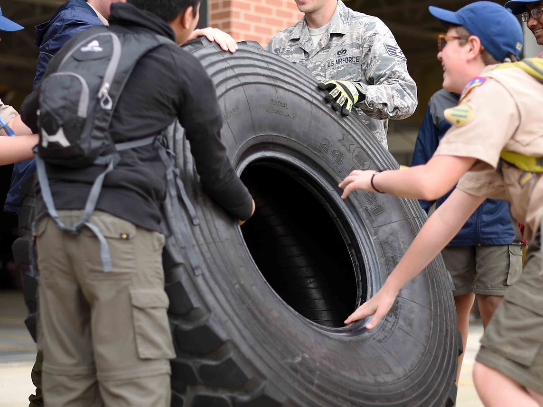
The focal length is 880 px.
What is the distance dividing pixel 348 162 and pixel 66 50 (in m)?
1.31

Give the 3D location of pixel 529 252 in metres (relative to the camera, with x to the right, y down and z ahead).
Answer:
(0.70, 0.13, 2.38)

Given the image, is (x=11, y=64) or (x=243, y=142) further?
(x=11, y=64)

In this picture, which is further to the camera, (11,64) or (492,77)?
(11,64)

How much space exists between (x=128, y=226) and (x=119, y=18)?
564 millimetres

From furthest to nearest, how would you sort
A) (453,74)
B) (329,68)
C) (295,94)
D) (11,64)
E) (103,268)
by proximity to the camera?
(11,64), (329,68), (295,94), (453,74), (103,268)

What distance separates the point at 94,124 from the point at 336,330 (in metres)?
1.09

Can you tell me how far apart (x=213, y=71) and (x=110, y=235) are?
35.3 inches

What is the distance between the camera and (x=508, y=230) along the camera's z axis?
4077mm

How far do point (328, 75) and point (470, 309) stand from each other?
135 centimetres

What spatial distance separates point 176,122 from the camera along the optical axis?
8.35ft

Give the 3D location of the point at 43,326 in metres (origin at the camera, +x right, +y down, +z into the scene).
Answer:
(-0.58, 0.32, 2.24)

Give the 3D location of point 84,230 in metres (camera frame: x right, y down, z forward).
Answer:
(-0.46, 0.07, 2.14)

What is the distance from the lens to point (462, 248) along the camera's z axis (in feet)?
13.6

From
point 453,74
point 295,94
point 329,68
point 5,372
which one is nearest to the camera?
point 453,74

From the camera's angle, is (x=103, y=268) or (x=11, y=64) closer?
(x=103, y=268)

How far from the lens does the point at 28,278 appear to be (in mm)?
2375

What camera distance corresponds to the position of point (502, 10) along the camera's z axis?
2508 mm

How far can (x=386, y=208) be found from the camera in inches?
129

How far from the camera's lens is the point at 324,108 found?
3281mm

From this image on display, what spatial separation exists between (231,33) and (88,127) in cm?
466

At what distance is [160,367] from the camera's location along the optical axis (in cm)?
212

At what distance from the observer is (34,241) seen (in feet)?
7.56
